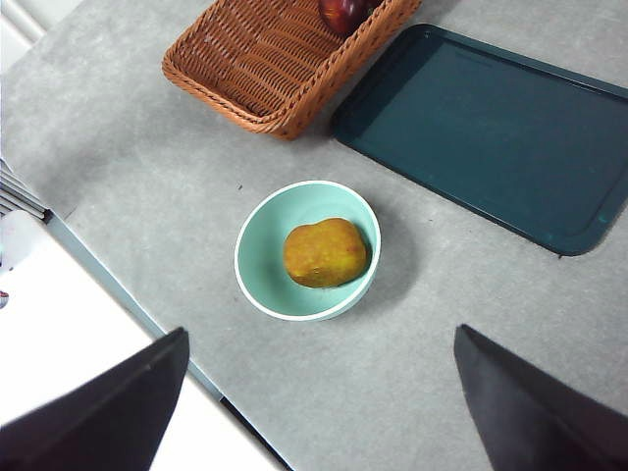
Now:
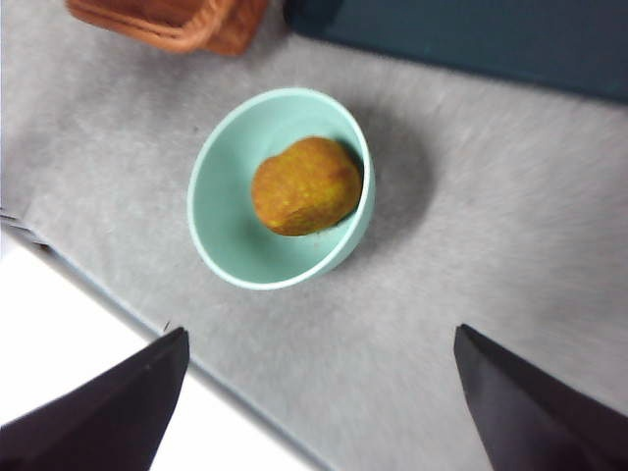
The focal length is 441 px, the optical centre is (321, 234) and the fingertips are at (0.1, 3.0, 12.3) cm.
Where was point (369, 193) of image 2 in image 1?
[375, 269]
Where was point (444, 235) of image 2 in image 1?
[417, 312]
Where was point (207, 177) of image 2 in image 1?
[252, 226]
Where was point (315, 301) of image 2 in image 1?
[309, 340]
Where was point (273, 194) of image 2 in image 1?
[302, 252]
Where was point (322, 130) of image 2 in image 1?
[346, 214]
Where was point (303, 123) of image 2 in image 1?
[333, 206]
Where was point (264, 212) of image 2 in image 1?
[291, 263]
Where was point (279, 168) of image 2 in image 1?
[311, 234]
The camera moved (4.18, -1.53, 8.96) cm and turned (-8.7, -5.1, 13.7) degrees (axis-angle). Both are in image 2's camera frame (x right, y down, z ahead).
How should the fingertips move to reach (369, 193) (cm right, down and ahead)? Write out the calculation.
Same point in image 1: (375, 269)
Lens distortion: small
Without the rotation = (375, 269) rotated by (8.7, 5.1, -13.7) degrees = (414, 184)
Disparity in x = 414 - 369 = 45 px
Pixels from centre = 414 - 321 = 93 px
Depth = (focal length × move right - pixels from centre × move ahead) / disparity = (441 × 4.18 - 93 × 8.96) / 45 = (1843.38 - 833.28) / 45 = 1010.1 / 45 = 22.4 cm
Right of the camera = (x - centre x) × depth / focal length = (369 - 321) × 22.4 / 441 = 2.4 cm
Down from the camera = (y - centre y) × depth / focal length = (193 - 234) × 22.4 / 441 = -2.1 cm
Offset = (right, down, depth) - fingertips = (2.4, -2.1, 22.4) - (0.1, 3.0, 12.3) = (2.3, -5.1, 10.1) cm
Would the fingertips close on that exact spot? no
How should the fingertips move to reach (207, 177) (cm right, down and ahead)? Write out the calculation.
Same point in image 1: (252, 226)
Lens distortion: small
Without the rotation = (252, 226) rotated by (8.7, 5.1, -13.7) degrees = (283, 171)
Disparity in x = 283 - 207 = 76 px
Pixels from centre = 283 - 321 = -38 px
Depth = (focal length × move right - pixels from centre × move ahead) / disparity = (441 × 4.18 - (-38) × 8.96) / 76 = (1843.38 - (-340.48)) / 76 = 2183.86 / 76 = 28.7 cm
Right of the camera = (x - centre x) × depth / focal length = (207 - 321) × 28.7 / 441 = -7.4 cm
Down from the camera = (y - centre y) × depth / focal length = (177 - 234) × 28.7 / 441 = -3.7 cm
Offset = (right, down, depth) - fingertips = (-7.4, -3.7, 28.7) - (0.1, 3.0, 12.3) = (-7.5, -6.7, 16.4) cm
Would the fingertips close on that exact spot? no
